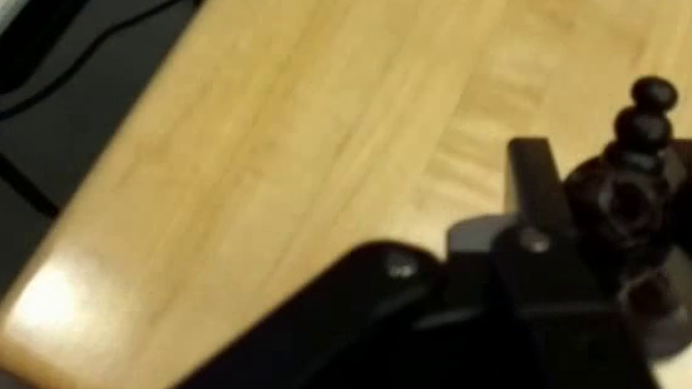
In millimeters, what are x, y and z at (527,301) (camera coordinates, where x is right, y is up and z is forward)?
(21, -13, 107)

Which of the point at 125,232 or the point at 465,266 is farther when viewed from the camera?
the point at 125,232

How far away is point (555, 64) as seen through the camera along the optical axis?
0.308 m

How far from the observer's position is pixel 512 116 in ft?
0.994

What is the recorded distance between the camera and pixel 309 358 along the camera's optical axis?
0.102 m

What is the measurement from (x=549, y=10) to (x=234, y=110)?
0.117 m

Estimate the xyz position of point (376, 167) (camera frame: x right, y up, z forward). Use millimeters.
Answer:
(10, 9, 301)

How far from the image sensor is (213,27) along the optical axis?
1.069ft

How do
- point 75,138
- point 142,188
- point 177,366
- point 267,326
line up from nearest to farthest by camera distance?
point 267,326, point 177,366, point 142,188, point 75,138

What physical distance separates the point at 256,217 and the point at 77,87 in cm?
102.6

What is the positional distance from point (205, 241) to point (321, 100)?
6.1cm

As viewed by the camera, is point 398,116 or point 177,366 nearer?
point 177,366

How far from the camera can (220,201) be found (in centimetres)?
30.2

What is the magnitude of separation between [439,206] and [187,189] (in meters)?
0.082

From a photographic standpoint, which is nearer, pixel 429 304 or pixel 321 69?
pixel 429 304

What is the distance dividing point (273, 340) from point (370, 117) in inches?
8.11

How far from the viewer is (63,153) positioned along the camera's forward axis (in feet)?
4.022

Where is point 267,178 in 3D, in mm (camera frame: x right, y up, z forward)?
(-25, 6, 303)

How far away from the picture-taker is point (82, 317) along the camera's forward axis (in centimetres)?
29.2

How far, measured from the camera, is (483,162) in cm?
29.8

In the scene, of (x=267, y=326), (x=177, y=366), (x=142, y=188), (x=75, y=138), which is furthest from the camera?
(x=75, y=138)

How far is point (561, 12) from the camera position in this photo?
0.316m
